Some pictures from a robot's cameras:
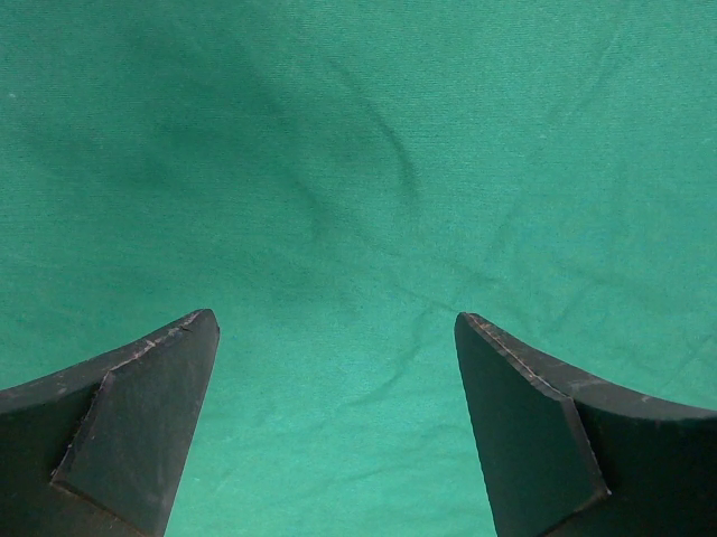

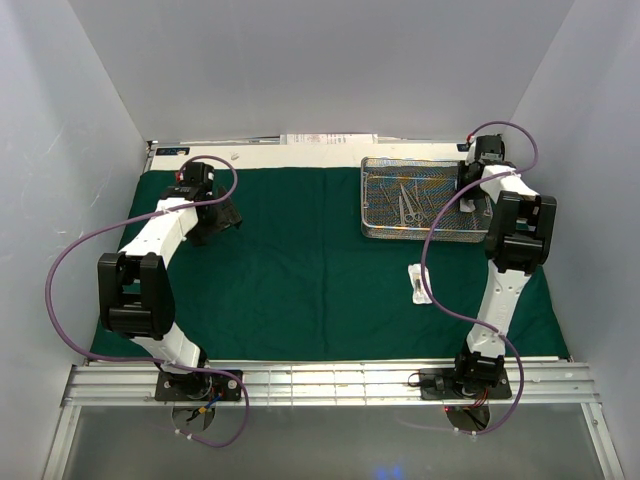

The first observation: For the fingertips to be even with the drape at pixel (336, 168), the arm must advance 0.083 m.
